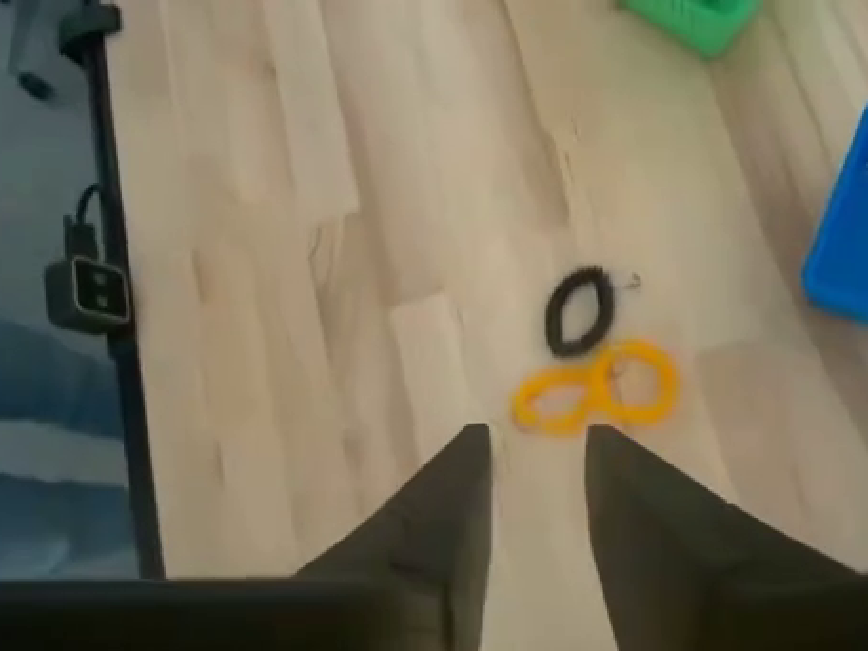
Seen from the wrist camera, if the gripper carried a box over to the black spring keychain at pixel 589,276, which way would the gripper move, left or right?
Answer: right
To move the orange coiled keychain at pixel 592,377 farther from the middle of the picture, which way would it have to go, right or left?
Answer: right
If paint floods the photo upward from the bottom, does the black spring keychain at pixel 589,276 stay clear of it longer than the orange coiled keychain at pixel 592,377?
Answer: yes
